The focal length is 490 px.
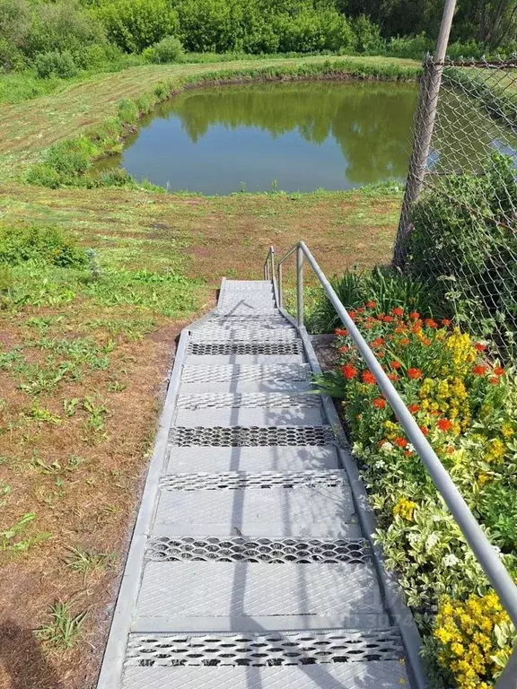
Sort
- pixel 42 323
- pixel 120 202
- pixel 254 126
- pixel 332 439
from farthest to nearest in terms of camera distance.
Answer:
pixel 254 126
pixel 120 202
pixel 42 323
pixel 332 439

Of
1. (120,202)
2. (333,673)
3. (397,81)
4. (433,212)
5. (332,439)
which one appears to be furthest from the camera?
(397,81)

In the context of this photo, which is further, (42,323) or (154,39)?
(154,39)

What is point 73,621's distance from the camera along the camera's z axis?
2.00 metres

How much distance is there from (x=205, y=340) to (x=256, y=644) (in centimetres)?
301

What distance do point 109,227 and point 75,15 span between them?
94.6 ft

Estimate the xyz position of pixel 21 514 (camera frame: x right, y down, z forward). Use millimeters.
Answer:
(-1214, 873, 2521)

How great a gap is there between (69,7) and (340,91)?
720 inches

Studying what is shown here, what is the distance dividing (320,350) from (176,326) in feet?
5.30

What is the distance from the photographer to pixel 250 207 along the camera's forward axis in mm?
12570

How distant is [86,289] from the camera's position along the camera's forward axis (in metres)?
6.03

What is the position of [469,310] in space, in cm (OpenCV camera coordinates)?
(161, -26, 375)

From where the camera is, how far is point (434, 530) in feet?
6.79

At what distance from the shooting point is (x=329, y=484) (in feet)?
8.30

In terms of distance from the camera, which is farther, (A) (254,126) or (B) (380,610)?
(A) (254,126)

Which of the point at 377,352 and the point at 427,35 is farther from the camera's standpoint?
the point at 427,35

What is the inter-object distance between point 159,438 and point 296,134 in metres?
21.4

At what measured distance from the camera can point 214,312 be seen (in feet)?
18.6

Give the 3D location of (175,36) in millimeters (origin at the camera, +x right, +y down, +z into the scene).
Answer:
(-6247, -23197, 36969)

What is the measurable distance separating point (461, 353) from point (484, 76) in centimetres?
292

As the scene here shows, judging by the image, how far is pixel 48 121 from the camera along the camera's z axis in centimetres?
1895

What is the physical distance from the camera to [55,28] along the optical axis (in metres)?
29.6

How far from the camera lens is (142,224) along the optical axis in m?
11.1
